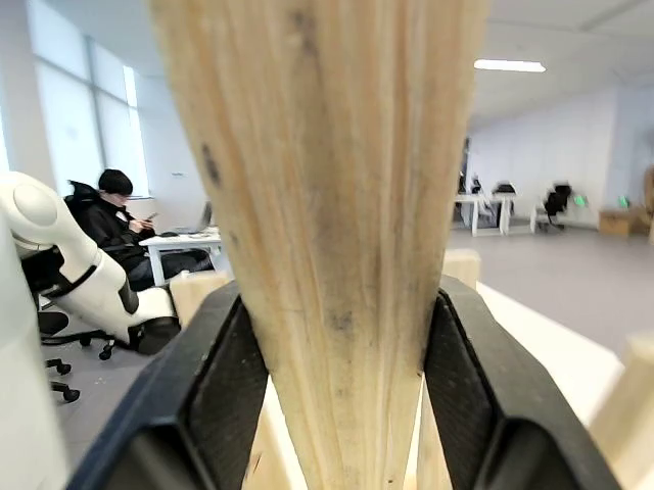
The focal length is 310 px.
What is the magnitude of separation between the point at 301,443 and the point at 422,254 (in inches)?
3.08

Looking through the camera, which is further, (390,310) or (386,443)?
(386,443)

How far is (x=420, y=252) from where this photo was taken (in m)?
0.062

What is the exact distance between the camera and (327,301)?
0.066 meters

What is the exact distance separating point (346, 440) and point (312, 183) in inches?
3.18

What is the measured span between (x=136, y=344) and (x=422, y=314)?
1.300ft

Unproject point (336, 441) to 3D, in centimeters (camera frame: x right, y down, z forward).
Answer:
(0.0, 5.6, 9.6)

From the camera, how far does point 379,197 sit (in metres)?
0.056

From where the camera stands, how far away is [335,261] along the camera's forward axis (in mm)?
61

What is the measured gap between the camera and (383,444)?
0.099m

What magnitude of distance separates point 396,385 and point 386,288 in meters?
0.035

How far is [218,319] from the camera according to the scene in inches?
2.63

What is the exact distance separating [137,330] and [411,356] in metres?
0.383

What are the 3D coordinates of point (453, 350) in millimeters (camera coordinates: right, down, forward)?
(24, 19, 65)

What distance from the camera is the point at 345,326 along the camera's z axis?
70 mm

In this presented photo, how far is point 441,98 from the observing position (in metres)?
0.051

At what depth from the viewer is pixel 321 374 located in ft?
0.261

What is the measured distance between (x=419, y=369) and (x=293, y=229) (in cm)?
5.4

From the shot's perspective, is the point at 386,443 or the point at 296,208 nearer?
the point at 296,208

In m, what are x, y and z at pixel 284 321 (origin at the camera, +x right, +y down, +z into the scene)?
(-0.012, 0.014, 0.070)

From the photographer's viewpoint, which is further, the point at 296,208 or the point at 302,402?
the point at 302,402
